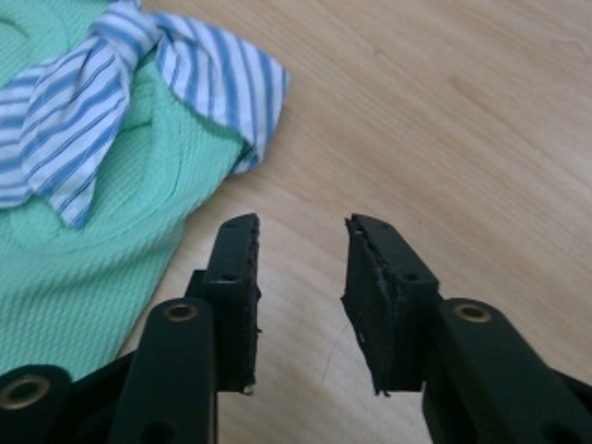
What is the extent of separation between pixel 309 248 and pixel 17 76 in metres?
0.128

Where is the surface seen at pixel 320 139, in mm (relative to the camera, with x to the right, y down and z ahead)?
(10, -34, 168)

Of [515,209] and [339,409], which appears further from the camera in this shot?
[515,209]

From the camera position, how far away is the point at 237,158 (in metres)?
0.148

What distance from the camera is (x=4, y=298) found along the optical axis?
118mm

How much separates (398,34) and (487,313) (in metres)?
0.163

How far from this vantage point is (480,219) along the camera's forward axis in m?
0.165

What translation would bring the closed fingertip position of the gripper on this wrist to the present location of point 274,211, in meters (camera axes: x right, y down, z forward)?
(-0.010, -0.010, 0.042)

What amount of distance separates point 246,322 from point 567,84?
200 mm

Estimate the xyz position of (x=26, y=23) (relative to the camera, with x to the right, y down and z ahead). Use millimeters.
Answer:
(-113, -84, 161)

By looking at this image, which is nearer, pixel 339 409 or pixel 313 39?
pixel 339 409

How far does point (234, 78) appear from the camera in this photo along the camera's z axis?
151 millimetres

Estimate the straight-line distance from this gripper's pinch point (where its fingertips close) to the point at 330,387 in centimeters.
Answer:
5.5

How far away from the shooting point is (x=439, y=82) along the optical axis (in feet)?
0.614

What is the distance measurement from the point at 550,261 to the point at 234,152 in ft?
0.425

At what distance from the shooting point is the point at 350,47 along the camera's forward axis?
188 millimetres

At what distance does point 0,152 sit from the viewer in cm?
13.8

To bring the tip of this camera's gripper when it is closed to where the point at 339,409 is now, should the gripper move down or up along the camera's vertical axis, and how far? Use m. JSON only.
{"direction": "down", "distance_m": 0.056}

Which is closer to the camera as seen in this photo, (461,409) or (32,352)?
(461,409)

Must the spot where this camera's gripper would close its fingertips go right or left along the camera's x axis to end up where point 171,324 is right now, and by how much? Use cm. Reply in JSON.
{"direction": "left", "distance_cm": 2.2}

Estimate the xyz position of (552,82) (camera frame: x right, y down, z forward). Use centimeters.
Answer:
(12.0, -6.6, 19.6)

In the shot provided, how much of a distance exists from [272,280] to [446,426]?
8.6 centimetres

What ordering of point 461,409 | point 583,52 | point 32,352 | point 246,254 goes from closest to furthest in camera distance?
point 461,409
point 246,254
point 32,352
point 583,52

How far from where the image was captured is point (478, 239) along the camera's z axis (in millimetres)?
162

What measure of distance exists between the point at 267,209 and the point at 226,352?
83 millimetres

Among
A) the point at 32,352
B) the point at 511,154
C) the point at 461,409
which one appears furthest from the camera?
the point at 511,154

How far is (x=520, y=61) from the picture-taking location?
0.649ft
